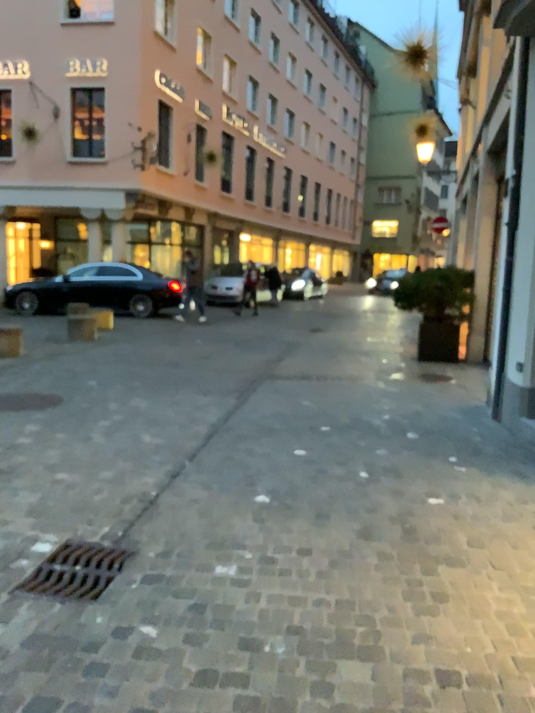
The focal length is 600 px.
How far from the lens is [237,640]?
7.04 feet

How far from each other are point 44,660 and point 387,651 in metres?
1.17

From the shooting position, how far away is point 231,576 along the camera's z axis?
2.60 metres

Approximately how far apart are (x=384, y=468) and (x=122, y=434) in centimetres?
201

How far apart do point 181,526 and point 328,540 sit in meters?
0.76

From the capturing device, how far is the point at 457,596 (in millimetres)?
2455

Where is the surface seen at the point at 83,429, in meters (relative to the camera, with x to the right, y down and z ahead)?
(-1.43, 0.63, 4.71)

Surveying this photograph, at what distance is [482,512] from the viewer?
3303 mm

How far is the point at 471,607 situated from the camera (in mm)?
2375

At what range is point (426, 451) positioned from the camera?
4359mm

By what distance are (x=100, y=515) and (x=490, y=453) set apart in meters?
2.73

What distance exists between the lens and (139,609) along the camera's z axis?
7.72 ft

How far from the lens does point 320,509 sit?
10.9 ft

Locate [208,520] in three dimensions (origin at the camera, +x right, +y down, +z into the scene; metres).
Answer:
(-0.30, 0.91, 3.17)

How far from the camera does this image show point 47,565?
270cm

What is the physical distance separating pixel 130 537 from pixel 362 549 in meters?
1.13

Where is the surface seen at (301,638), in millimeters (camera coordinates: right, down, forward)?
(124, 1039, 2158)
